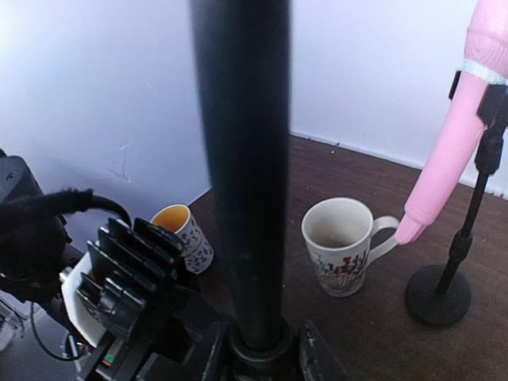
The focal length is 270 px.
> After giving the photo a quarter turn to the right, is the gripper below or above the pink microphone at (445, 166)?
above
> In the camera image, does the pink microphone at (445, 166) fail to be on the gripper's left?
yes
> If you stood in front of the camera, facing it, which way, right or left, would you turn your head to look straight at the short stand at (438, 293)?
left
